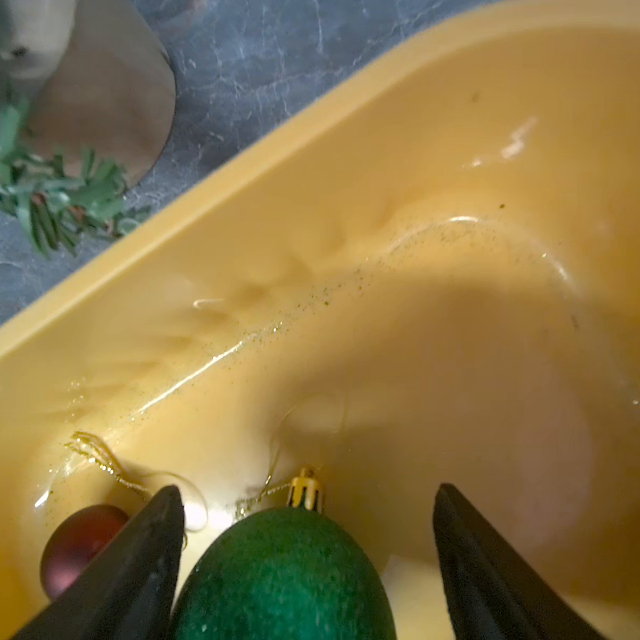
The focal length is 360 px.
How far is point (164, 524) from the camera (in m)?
0.085
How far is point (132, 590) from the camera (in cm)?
7.1
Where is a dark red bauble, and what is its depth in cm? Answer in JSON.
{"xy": [86, 532], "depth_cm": 11.8}
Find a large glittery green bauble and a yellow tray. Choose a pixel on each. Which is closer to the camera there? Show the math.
Large glittery green bauble: at (285, 578), depth: about 7.2 cm
Yellow tray: at (498, 283), depth: about 11.5 cm
Depths: 7.2 < 11.5
Closer to the camera: large glittery green bauble
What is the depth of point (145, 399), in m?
0.134
